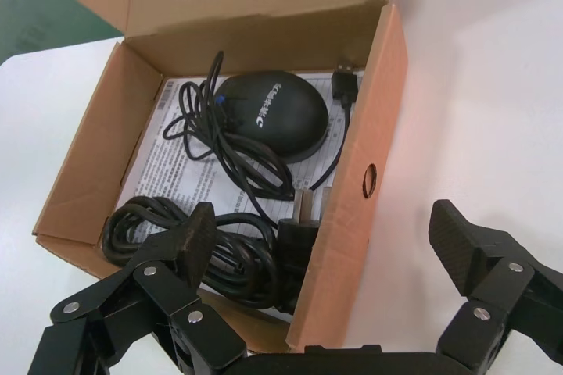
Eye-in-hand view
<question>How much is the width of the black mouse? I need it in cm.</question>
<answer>4.5</answer>
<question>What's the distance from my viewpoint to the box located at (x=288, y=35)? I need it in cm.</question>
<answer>20.7</answer>
